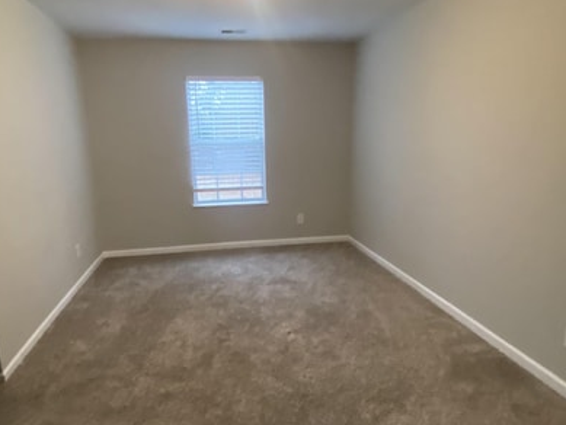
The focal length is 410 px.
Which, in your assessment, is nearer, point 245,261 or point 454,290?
point 454,290

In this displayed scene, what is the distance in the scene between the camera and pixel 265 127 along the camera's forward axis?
4.67m

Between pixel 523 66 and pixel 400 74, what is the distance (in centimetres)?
141

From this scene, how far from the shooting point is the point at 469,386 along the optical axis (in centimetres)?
229

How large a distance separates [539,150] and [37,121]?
3287mm

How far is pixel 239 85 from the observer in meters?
4.58

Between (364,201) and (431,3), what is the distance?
81.2 inches

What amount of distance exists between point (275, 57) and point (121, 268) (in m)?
2.85

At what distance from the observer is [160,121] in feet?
14.4

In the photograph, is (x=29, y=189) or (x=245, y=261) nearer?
(x=29, y=189)

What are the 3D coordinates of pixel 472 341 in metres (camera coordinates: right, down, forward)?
(1.24, 0.85, 2.76)

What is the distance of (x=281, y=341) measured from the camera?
275 cm

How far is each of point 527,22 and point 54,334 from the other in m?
3.56

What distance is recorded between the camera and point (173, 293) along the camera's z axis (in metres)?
3.54

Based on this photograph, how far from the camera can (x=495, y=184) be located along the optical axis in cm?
259

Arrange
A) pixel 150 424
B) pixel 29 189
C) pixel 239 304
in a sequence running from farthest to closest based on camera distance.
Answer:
pixel 239 304 > pixel 29 189 > pixel 150 424

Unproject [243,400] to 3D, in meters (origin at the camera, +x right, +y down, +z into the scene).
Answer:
(-0.21, 1.00, 2.14)

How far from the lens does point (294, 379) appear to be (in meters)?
2.34

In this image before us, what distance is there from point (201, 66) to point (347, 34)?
5.16 ft

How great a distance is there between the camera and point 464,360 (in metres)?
2.54

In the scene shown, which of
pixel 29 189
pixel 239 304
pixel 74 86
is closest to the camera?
pixel 29 189

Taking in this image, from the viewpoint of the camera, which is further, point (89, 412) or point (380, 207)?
point (380, 207)

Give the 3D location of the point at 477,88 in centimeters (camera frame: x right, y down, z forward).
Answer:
(124, -80, 269)
